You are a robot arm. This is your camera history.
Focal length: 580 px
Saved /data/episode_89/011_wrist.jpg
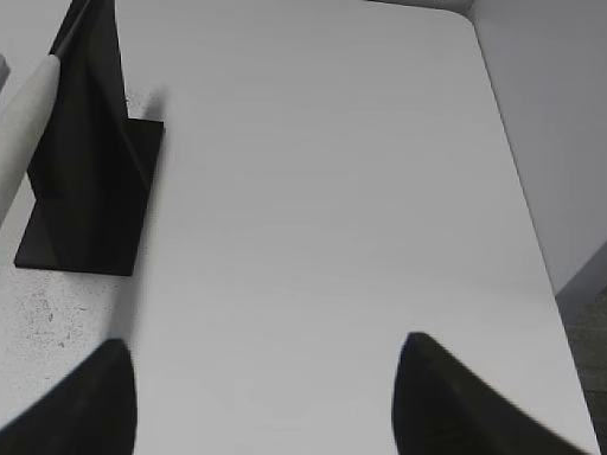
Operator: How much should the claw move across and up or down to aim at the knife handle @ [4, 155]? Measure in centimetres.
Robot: Left: 11.2 cm / up: 1.0 cm
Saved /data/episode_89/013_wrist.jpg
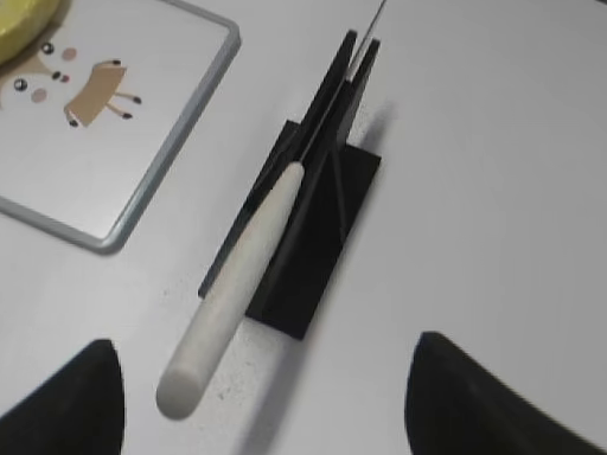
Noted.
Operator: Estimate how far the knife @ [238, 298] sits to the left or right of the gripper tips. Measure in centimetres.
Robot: Left: 1.1 cm
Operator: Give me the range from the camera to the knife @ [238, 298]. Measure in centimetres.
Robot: About 24.4 cm
